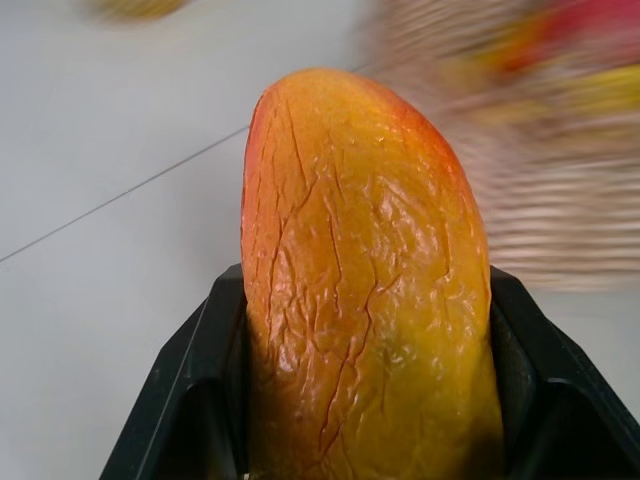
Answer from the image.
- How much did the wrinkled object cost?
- I can't tell its price from the photo.
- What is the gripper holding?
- It is holding a wrinkled, orange-yellow object that looks like a mango.
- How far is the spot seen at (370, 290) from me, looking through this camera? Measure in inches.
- 2.4in
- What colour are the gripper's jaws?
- The gripper's jaws are black.
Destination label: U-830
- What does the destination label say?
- U-830
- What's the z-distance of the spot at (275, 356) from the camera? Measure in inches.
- 2.5in
